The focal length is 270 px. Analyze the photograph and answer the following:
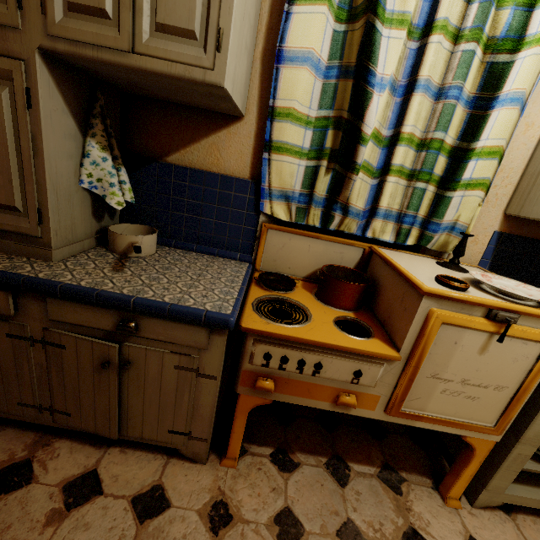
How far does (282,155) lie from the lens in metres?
1.32

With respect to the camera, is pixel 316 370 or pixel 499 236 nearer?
pixel 316 370

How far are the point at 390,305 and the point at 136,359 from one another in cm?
108

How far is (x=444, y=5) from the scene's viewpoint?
1.11m

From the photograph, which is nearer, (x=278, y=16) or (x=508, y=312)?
(x=508, y=312)

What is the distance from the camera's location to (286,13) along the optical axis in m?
1.14

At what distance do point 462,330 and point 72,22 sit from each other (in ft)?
5.41

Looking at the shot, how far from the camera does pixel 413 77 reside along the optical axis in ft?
3.98

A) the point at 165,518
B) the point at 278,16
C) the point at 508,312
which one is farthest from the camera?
the point at 278,16

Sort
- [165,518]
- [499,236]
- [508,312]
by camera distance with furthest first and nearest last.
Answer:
1. [499,236]
2. [165,518]
3. [508,312]

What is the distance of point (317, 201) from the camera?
1.45 meters

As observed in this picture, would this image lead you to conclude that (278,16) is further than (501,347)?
Yes

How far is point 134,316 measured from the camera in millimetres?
996

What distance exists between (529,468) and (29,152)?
248 cm

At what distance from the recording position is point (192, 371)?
1.07 meters

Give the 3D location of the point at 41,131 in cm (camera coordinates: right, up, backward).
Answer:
(-80, 49, -95)

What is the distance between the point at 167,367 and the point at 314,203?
105 cm

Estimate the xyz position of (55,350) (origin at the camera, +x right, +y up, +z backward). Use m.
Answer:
(-0.85, -0.32, -1.07)

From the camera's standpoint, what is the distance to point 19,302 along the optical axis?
1009 mm

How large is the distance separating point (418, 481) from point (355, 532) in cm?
48

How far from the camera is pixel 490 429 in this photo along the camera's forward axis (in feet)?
3.67

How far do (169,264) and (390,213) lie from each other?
116cm

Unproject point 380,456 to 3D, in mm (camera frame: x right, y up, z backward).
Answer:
(603, -1019, -1479)
